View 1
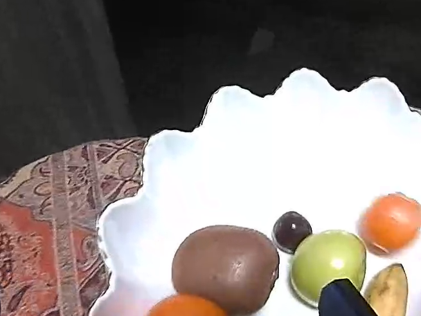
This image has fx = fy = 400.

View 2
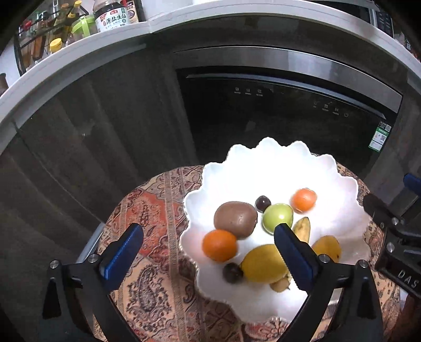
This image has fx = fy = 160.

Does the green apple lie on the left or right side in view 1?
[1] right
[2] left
[1]
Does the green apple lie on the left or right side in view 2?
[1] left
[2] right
[2]
